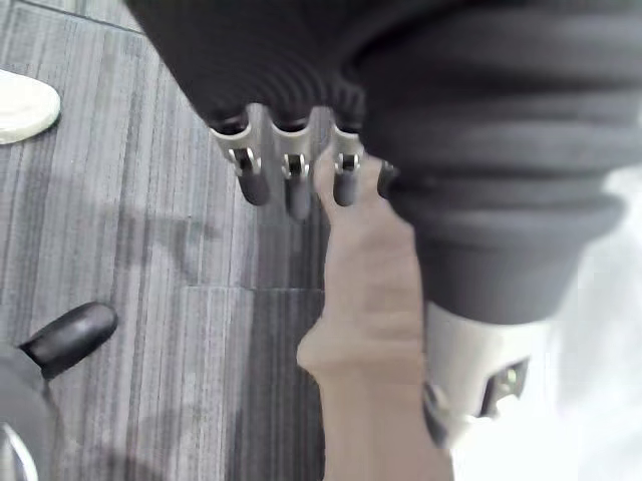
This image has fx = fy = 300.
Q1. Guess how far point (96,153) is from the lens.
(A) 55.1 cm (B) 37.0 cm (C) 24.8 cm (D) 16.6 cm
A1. A

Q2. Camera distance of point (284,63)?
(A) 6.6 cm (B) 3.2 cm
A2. A

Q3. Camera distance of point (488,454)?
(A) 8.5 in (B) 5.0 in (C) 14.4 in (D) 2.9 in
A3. B

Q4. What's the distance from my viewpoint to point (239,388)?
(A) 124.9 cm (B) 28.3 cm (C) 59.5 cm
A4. C

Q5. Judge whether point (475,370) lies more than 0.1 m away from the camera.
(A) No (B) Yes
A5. A

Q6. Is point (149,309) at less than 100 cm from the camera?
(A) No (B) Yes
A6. B

